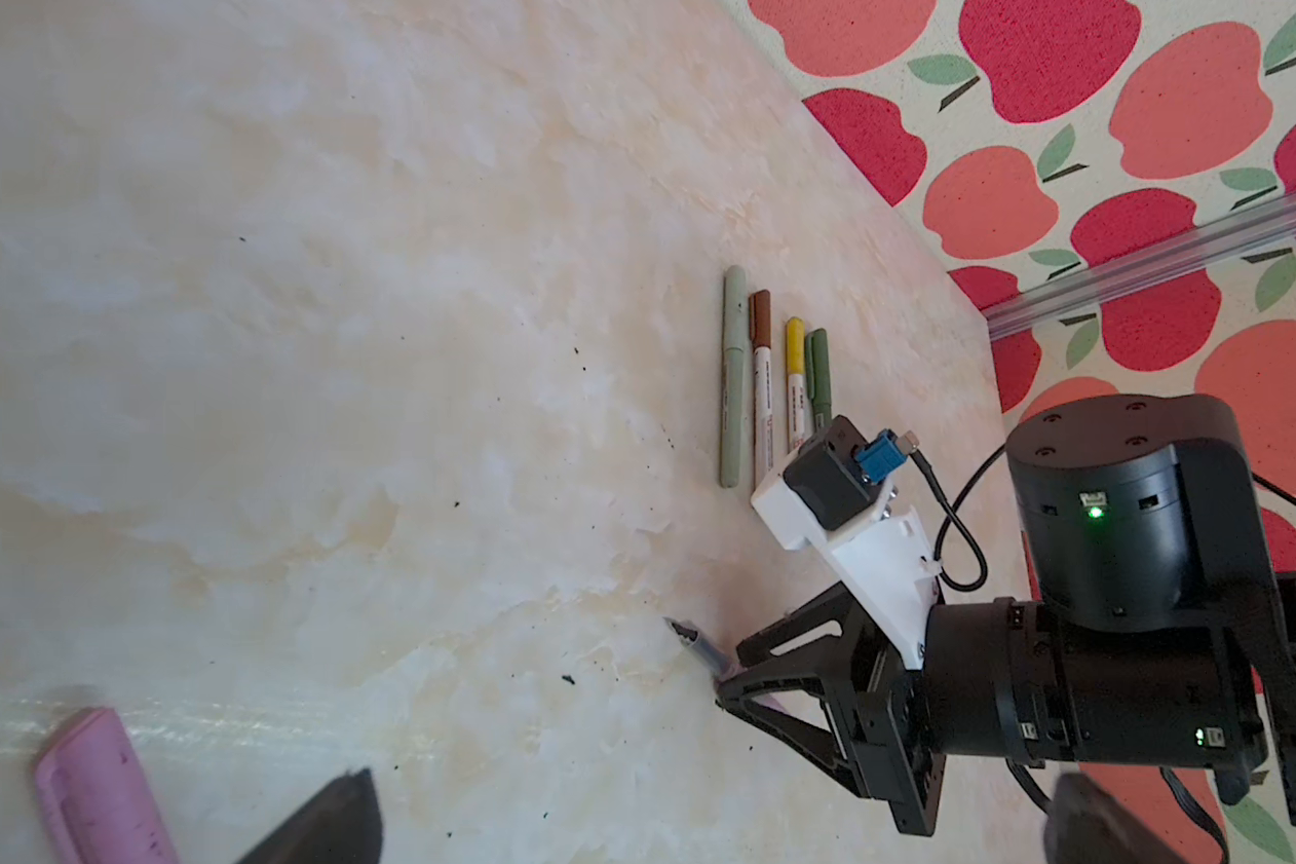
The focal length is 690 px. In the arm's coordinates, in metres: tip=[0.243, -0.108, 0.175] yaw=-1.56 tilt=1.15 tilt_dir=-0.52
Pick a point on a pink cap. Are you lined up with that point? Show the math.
Pink cap: at (103, 824)
Where the gripper would land, going straight down: (254, 791)
Offset right in the picture ~ -0.034 m
Offset up in the picture ~ -0.005 m
Picture right, in the arm's axes = (cos(yaw), sin(yaw)) = (cos(-1.56), sin(-1.56)) = (0.011, -1.000)
Picture up, in the arm's axes = (-sin(yaw), cos(yaw)) = (1.000, 0.011)
Move = offset right * picture right + offset up * picture up = -0.034 * (0.011, -1.000) + (-0.005) * (1.000, 0.011) = (-0.005, 0.034) m
New position = tip + move = (0.243, -0.108) + (-0.005, 0.034) = (0.238, -0.074) m
Length of the move = sqrt((-0.005)**2 + 0.034**2) = 0.034 m
Lined up (within 0.02 m)? 0.034 >= 0.02, so no
